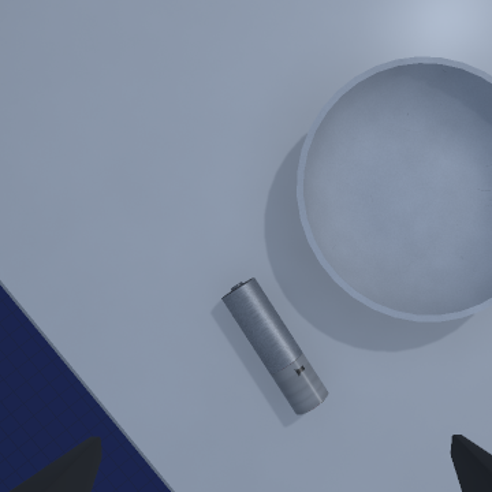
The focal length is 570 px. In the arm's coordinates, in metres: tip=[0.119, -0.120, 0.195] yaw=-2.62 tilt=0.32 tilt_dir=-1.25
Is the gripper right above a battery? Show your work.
Battery: at (275, 346)
Spot straight below the gripper: (258, 354)
Gap right in the image ~ 0.007 m
Gap up in the image ~ 0.006 m
Image right, in the arm's axes = (cos(yaw), sin(yaw)) = (cos(-2.62), sin(-2.62)) = (-0.867, -0.498)
Image up, in the arm's axes = (-sin(yaw), cos(yaw)) = (0.498, -0.867)
Move = gap right * image right + gap up * image up = 0.007 * (-0.867, -0.498) + 0.006 * (0.498, -0.867) = (-0.003, -0.009) m
Target = tip + move = (0.119, -0.120) + (-0.003, -0.009) = (0.116, -0.129) m
Distance to move = sqrt((-0.003)**2 + (-0.009)**2) = 0.009 m
Lined up (within 0.02 m)? 0.009 < 0.02, so yes
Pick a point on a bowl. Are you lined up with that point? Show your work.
Bowl: at (427, 189)
Spot straight below the gripper: (258, 354)
Gap right in the image ~ 0.082 m
Gap up in the image ~ 0.081 m
Image right, in the arm's axes = (cos(yaw), sin(yaw)) = (cos(-2.62), sin(-2.62)) = (-0.867, -0.498)
Image up, in the arm's axes = (-sin(yaw), cos(yaw)) = (0.498, -0.867)
Move = gap right * image right + gap up * image up = 0.082 * (-0.867, -0.498) + 0.081 * (0.498, -0.867) = (-0.031, -0.111) m
Target = tip + move = (0.119, -0.120) + (-0.031, -0.111) = (0.088, -0.231) m
Distance to move = sqrt((-0.031)**2 + (-0.111)**2) = 0.115 m
Lined up (within 0.02 m)? 0.115 >= 0.02, so no
